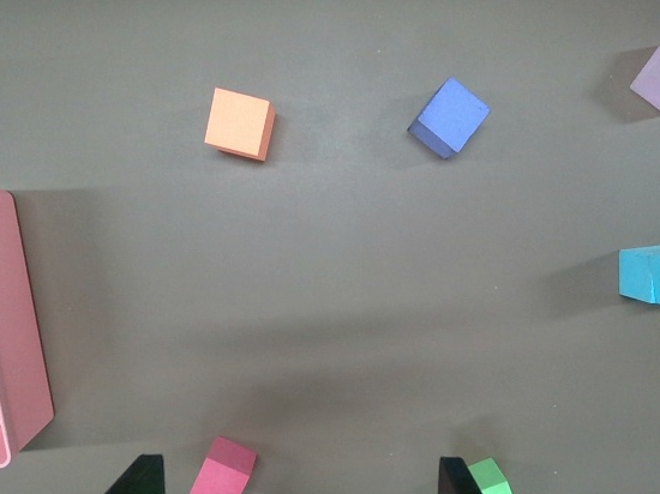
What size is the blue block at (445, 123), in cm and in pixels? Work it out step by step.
True size: about 7.5 cm
Opposite edges: (427, 146), (471, 92)
Size in the image = sqrt((471 - 427)^2 + (146 - 92)^2) = 70 px
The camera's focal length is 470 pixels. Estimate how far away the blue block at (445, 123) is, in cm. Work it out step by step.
Depth = focal length * true size / size in the image = 470 * 7.5 / 70 = 50.4 cm
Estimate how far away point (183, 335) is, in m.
0.599
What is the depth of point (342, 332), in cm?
60.3
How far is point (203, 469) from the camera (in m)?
0.570
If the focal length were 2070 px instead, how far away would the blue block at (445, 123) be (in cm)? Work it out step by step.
Depth = focal length * true size / size in the image = 2070 * 7.5 / 70 = 221.8 cm
